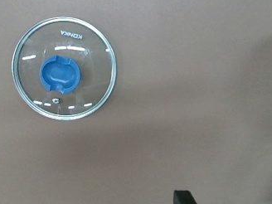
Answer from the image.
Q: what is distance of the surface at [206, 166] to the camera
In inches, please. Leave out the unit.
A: 22.9
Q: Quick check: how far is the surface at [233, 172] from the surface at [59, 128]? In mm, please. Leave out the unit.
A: 310
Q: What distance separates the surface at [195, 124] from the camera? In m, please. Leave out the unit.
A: 0.560
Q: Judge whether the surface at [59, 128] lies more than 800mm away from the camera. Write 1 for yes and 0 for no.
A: 0
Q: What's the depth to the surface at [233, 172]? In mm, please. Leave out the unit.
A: 587
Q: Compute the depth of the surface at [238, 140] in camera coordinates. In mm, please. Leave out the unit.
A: 573
